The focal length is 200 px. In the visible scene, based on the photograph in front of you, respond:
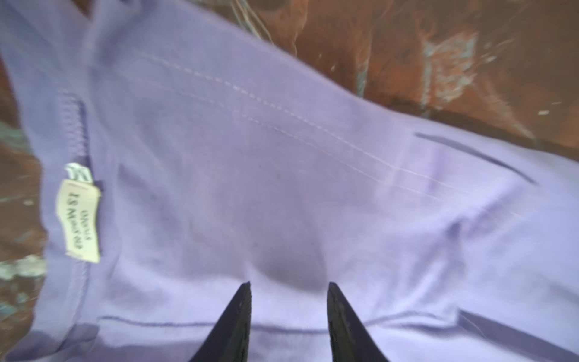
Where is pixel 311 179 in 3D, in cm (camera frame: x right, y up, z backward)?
(1.1, 0.0, -10.0)

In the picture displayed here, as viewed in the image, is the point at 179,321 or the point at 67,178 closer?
the point at 67,178

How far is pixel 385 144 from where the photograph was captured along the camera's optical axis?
0.313ft

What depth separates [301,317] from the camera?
11.6 cm

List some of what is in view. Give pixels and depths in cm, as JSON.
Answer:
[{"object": "size tag", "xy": [80, 219], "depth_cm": 9.8}]

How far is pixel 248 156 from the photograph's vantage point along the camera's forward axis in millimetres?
96

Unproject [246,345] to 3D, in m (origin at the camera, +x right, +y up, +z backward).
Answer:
(-0.018, -0.065, -0.086)

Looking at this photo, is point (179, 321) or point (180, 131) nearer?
point (180, 131)

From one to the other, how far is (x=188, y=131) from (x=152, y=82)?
0.023 metres

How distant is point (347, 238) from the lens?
107 millimetres

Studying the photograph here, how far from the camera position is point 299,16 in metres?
0.083

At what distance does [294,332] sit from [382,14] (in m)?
0.155

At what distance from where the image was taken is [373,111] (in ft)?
0.303

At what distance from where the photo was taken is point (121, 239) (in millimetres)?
102

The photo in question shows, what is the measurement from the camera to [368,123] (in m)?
0.094

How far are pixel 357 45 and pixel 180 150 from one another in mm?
90

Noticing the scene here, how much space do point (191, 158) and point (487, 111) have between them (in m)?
0.140
